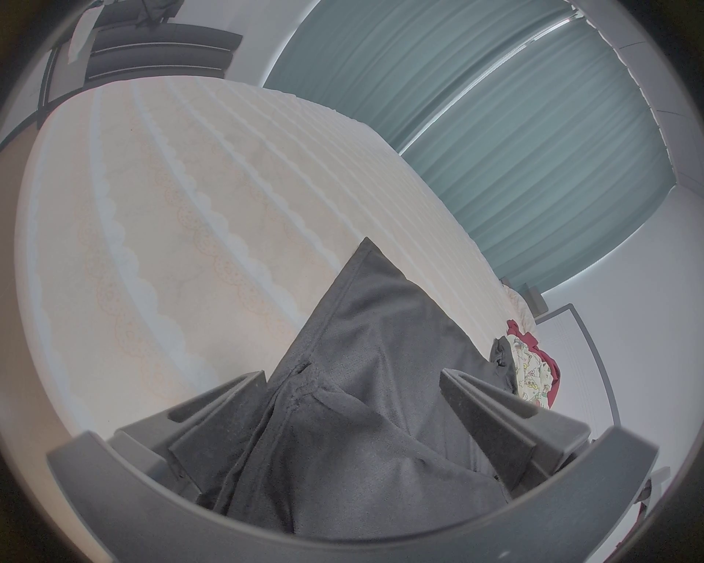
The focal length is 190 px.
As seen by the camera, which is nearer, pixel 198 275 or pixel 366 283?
pixel 198 275

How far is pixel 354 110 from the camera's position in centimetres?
122.5

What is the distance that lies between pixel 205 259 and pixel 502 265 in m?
1.95

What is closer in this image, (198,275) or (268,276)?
(198,275)

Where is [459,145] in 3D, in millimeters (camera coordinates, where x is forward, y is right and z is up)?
(1087, 786, 990)

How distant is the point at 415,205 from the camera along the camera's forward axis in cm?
57.3

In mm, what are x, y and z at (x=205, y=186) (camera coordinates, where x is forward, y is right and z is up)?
(142, -138, 90)

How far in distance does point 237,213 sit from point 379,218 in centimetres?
24.6

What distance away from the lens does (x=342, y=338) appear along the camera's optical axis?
6.14 inches

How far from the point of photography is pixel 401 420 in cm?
14.4

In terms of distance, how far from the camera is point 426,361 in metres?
0.21

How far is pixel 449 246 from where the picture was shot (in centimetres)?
59.0

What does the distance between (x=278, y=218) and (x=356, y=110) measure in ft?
5.52

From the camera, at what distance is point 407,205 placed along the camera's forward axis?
502 mm

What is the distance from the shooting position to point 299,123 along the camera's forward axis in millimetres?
368

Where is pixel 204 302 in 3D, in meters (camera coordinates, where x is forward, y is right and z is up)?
(0.105, -0.095, -0.014)

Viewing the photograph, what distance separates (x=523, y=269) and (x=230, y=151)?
2.06m

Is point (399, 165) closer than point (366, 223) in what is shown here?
No

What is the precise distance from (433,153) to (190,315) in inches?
64.63

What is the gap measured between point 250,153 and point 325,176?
4.94 inches

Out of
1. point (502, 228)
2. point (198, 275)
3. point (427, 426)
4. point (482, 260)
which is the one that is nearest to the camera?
point (198, 275)

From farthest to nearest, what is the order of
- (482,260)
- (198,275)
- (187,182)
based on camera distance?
(482,260)
(187,182)
(198,275)

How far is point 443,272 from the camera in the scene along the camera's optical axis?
41.4 cm
